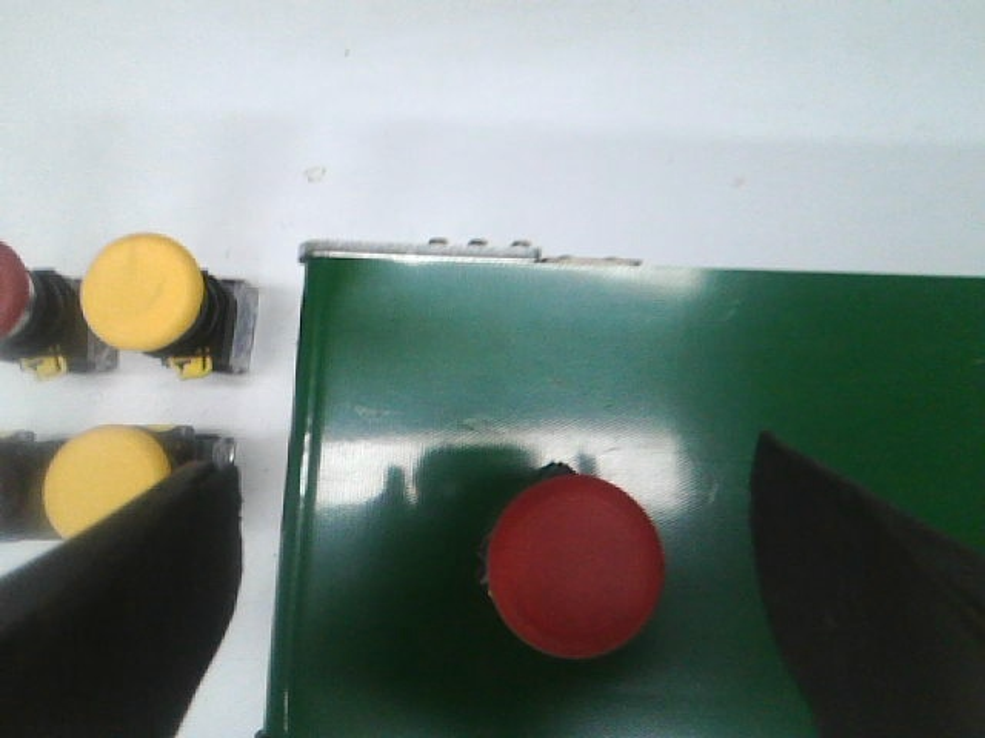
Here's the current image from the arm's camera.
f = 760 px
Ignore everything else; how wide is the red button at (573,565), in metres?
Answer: Approximately 0.035 metres
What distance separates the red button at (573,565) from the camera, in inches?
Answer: Approximately 5.8 inches
